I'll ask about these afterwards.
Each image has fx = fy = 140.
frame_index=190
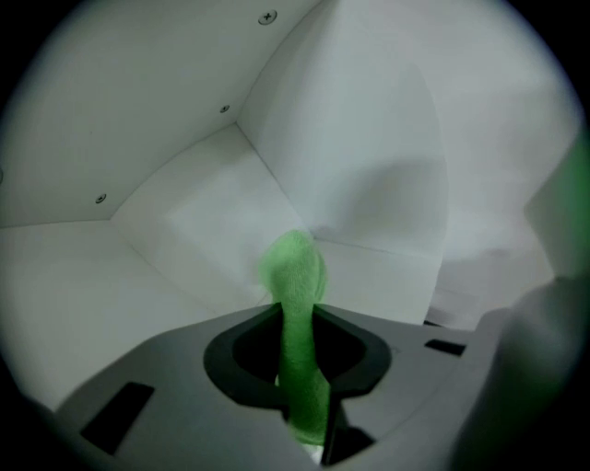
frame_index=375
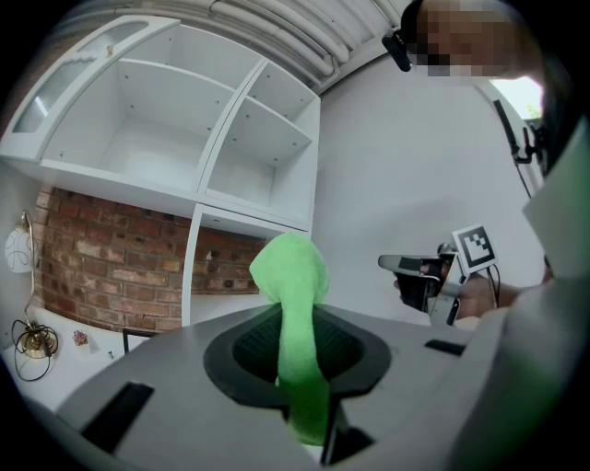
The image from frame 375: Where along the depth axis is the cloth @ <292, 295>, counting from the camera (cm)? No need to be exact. 11
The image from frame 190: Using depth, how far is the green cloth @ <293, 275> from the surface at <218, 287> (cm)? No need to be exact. 18
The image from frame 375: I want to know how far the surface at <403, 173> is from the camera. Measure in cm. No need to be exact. 49
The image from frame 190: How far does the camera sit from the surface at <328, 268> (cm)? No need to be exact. 24
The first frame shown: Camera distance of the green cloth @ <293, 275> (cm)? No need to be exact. 11
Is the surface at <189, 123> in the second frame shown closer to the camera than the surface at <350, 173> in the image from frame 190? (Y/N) N.
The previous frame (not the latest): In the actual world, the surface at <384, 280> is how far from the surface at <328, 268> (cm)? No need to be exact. 10
